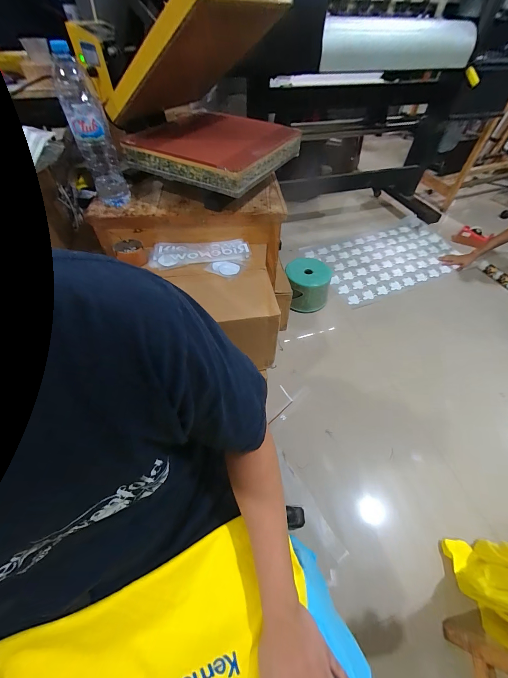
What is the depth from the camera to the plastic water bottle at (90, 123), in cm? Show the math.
Edge pixels: (55, 40), (121, 207)
Actual span across the view: about 45.7 cm
Span in the image = sqrt((121 - 55)^2 + (207 - 40)^2) = 180 px
Focal length: about 270 px
Depth = focal length * actual span / span in the image = 270 * 45.7 / 180 = 68.5 cm
